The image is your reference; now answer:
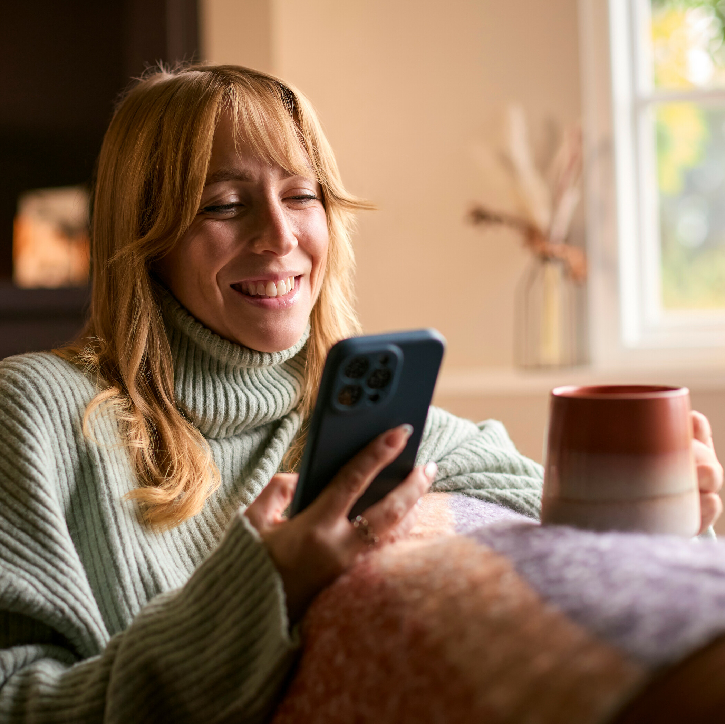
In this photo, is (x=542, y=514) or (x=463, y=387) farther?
(x=463, y=387)

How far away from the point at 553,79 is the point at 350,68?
61cm

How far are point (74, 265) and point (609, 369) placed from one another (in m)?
1.82

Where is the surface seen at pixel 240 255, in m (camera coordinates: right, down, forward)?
(-0.15, -0.13, 1.01)

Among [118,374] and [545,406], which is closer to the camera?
[118,374]

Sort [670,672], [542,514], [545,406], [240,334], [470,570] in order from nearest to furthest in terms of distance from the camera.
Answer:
[670,672] → [470,570] → [542,514] → [240,334] → [545,406]

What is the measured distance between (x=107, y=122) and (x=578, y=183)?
1559mm

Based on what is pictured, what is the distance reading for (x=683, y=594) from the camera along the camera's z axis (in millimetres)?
433

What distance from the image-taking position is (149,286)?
1043 millimetres

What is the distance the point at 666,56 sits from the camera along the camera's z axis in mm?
2541

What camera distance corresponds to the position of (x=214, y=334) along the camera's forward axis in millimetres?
1029

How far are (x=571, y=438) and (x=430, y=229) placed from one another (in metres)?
1.89

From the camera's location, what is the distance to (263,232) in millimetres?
1004

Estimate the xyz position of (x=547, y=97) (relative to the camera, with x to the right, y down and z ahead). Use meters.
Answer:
(0.55, -0.79, 2.40)

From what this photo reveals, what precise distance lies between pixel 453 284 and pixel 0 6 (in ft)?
5.95

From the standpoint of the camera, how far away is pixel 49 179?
2.82 meters

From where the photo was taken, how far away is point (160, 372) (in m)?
1.01

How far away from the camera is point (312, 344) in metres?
1.18

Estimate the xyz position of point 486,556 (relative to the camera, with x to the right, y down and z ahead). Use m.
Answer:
(0.08, 0.13, 0.52)

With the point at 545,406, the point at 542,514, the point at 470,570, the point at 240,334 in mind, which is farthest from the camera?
the point at 545,406

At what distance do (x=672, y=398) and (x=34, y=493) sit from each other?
60 cm

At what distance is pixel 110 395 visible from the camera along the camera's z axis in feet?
3.12

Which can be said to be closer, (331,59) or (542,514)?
(542,514)
